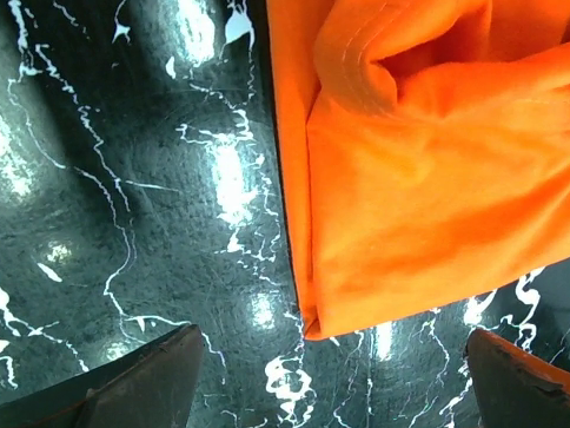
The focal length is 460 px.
**On which side, left or right, of the fingers is the orange fabric at 470,130?**
Right

**How far away along the pointing direction is the orange fabric at 470,130 from the gripper fingertips in m? Round it.**
Around 0.08 m

